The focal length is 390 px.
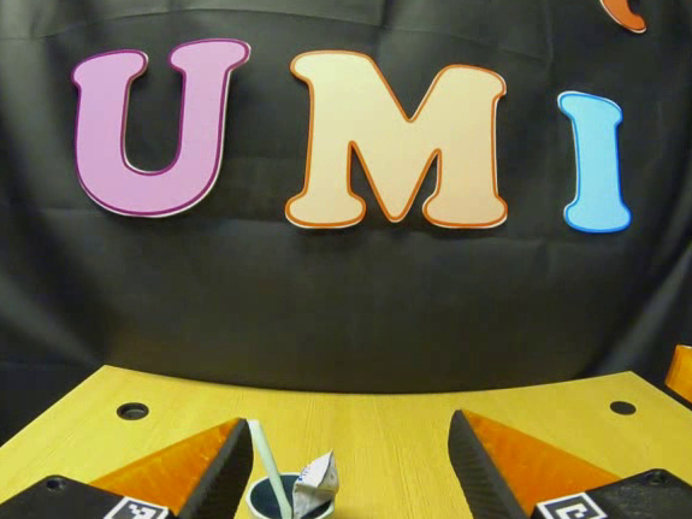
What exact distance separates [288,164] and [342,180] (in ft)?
0.275

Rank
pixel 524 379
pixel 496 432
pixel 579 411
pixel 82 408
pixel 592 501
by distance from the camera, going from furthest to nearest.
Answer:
pixel 524 379, pixel 579 411, pixel 82 408, pixel 496 432, pixel 592 501

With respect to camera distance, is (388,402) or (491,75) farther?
(388,402)

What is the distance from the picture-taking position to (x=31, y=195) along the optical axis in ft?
1.591

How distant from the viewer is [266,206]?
1.817 feet

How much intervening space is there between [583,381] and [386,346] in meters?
0.461

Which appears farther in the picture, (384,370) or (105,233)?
(384,370)

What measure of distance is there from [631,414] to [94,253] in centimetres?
101.2

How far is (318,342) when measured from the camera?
62.2 cm

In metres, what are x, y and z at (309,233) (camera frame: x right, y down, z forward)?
(-0.054, -0.045, 0.572)

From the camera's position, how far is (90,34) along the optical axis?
46.0cm

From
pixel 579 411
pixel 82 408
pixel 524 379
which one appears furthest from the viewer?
pixel 524 379

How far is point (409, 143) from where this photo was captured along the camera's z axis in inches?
21.66

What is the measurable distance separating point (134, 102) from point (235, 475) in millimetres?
598

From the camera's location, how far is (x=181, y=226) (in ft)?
1.788

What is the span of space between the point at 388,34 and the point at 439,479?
0.761 metres

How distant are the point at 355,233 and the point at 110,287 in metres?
0.419

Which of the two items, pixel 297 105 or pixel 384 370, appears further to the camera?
pixel 384 370

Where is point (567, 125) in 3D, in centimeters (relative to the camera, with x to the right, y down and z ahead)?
(39.2, -26.7, 56.4)

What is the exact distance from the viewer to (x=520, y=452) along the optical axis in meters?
0.102

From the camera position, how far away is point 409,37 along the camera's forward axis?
1.740 feet

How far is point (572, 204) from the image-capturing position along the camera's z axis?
1.916 ft

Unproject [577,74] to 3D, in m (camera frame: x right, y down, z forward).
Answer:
(0.435, -0.395, 0.551)
